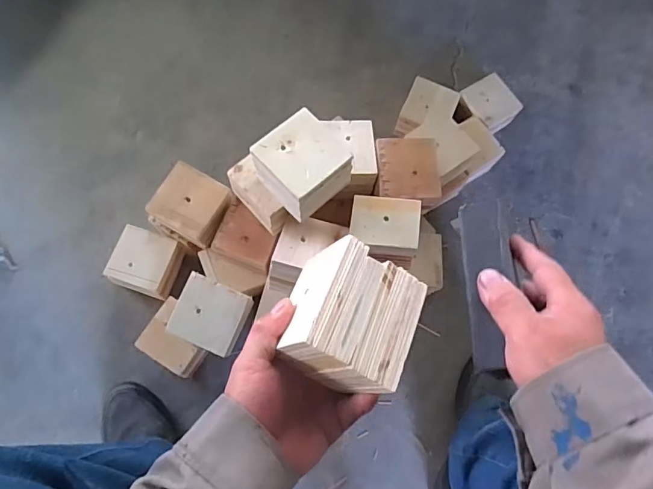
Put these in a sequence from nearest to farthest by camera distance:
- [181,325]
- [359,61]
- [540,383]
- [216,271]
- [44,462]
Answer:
[540,383]
[44,462]
[181,325]
[216,271]
[359,61]

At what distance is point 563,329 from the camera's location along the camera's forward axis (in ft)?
1.064

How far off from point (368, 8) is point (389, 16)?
49mm

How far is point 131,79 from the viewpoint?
969mm

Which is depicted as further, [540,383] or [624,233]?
[624,233]

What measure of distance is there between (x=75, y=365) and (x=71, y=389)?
4.0 centimetres

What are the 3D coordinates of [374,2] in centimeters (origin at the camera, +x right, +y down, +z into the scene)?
(10.9, -54.3, 103.2)

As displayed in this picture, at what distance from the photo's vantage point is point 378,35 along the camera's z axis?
39.89 inches

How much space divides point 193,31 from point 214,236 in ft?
1.942

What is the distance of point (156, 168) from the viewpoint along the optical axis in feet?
2.940

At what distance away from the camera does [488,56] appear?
0.992 metres

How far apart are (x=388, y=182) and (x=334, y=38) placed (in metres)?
0.511

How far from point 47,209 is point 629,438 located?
3.061 ft

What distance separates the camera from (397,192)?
25.25 inches

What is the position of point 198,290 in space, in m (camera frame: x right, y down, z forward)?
(-0.185, 0.067, 0.665)

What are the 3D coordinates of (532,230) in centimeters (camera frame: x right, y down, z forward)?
(39.5, -2.6, 88.4)

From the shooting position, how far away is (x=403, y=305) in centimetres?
35.6

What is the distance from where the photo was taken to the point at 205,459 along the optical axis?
1.034 feet

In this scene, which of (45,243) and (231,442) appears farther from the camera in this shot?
(45,243)

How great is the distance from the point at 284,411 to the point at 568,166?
2.669 feet

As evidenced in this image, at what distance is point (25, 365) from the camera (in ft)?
2.570

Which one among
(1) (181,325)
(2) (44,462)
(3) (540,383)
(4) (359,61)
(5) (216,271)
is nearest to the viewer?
(3) (540,383)
